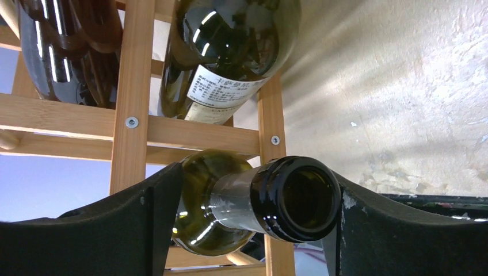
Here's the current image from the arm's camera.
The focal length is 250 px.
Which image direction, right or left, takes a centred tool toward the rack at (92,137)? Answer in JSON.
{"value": "left"}
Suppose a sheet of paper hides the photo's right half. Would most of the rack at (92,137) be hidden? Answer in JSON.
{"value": "no"}
